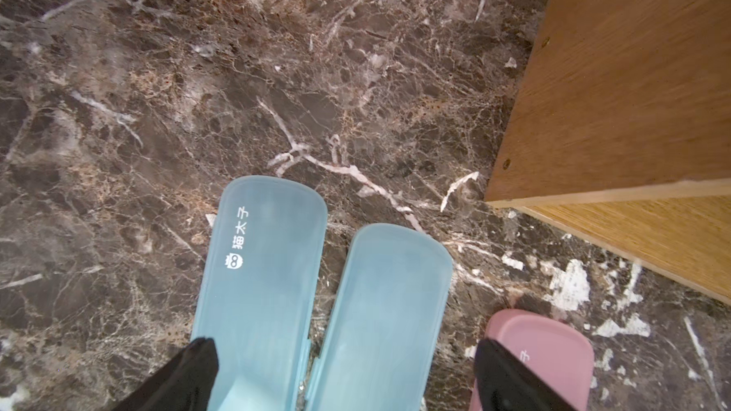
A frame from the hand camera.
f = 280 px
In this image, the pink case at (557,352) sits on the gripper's right.
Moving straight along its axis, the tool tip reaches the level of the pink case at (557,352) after six centimetres.
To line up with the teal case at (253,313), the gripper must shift left.
